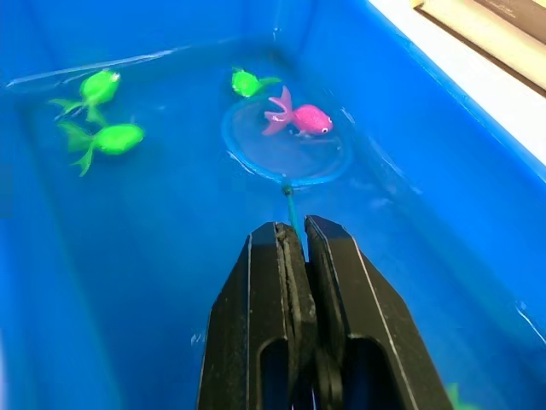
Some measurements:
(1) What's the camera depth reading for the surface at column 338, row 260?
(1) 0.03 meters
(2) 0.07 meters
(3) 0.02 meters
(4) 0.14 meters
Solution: (2)
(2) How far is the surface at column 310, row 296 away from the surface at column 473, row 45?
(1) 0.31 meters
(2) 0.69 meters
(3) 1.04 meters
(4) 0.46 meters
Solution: (1)
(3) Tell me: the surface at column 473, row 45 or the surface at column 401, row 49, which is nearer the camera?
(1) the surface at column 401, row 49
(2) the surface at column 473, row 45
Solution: (1)
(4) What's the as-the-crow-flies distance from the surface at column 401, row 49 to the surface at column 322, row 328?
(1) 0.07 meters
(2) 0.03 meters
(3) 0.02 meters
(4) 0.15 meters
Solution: (4)
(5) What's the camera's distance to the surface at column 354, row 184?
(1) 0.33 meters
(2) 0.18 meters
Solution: (2)
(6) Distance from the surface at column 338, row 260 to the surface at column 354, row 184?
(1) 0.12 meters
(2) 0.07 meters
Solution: (1)
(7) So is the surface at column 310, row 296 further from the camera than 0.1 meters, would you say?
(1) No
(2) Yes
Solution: (1)
